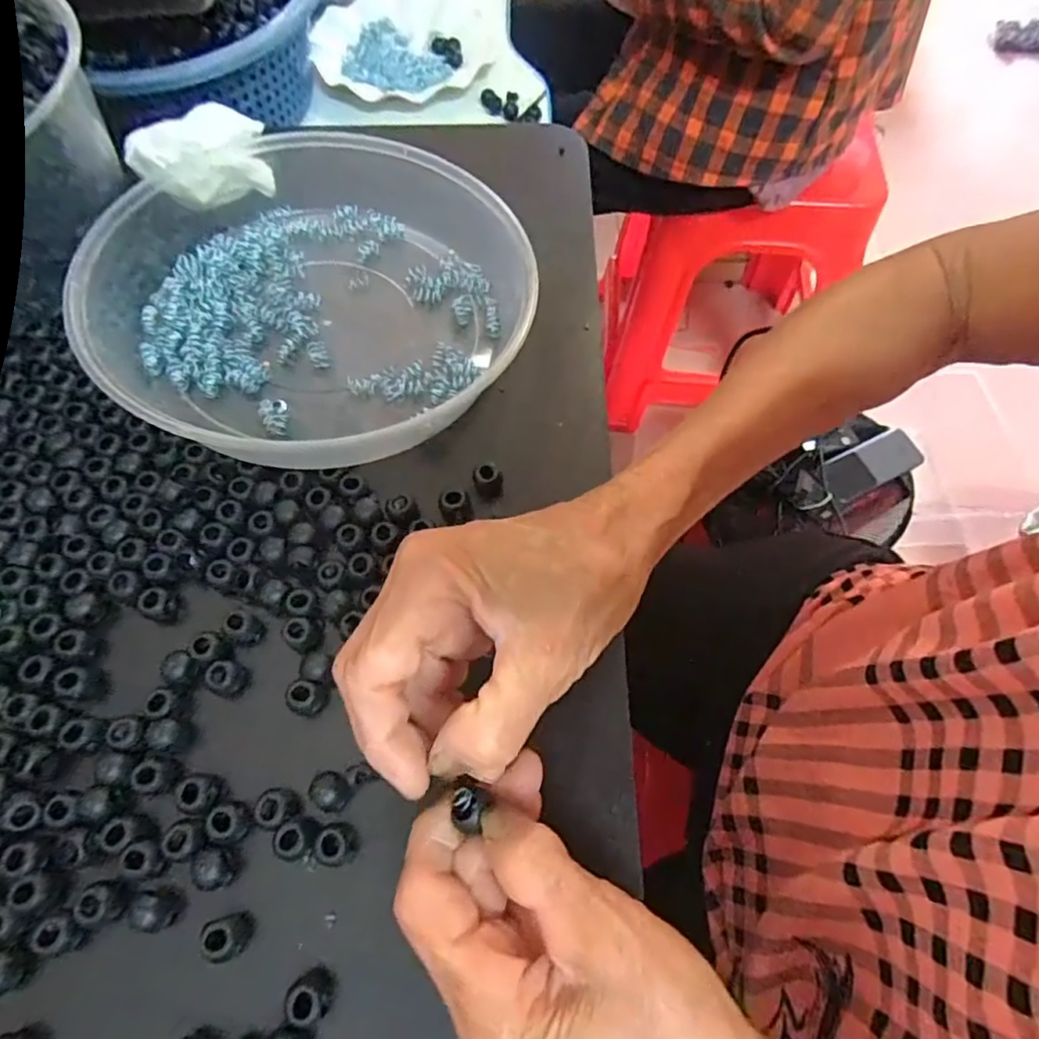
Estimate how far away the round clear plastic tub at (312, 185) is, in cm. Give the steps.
Edges: (62, 297), (536, 297)
Actual size ≈ 26.0 cm
Size in the image = 536 - 62 = 474 px
Focal length ≈ 620 px
Depth = focal length * actual size / size in the image = 620 * 26.0 / 474 = 34.0 cm
